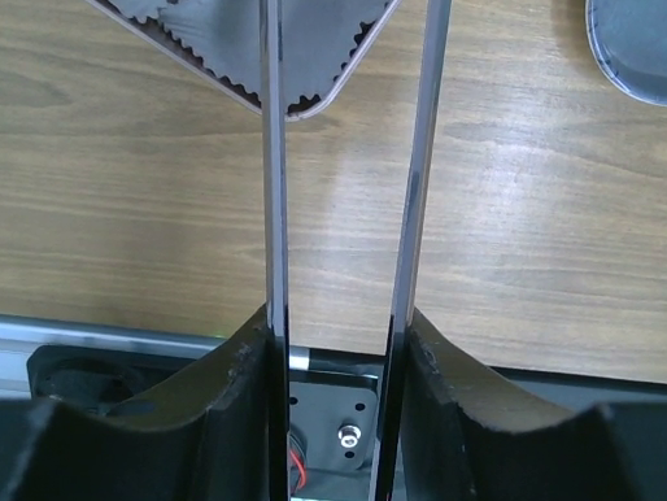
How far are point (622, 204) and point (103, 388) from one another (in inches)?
12.08

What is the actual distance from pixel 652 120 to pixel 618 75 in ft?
0.14

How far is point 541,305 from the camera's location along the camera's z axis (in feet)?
0.93

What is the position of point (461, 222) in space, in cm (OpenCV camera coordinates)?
(6.6, -1.4, 26.1)

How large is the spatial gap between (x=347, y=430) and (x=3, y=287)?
0.21m

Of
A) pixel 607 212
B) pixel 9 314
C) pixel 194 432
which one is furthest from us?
pixel 9 314

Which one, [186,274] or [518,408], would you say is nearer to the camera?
[518,408]

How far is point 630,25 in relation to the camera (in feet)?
0.71

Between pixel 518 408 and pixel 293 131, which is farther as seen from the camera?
pixel 293 131

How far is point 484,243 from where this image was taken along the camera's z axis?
267 millimetres

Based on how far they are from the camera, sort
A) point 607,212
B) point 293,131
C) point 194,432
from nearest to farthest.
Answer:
point 194,432
point 293,131
point 607,212

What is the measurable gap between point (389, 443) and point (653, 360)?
0.857ft

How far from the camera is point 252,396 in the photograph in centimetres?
9.5

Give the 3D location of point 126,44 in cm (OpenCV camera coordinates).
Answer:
(-9.0, -9.0, 22.2)

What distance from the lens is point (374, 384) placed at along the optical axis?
0.30m

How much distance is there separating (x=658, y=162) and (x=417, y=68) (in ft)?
0.43

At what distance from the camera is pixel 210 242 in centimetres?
26.5

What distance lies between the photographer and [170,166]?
246mm

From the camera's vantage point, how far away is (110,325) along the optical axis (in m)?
0.29

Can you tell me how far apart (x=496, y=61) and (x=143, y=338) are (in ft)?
0.77

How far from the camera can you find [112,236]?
0.26 meters

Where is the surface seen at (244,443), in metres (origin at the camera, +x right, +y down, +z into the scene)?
(-0.015, 0.033, 0.088)

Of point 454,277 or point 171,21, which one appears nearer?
point 171,21
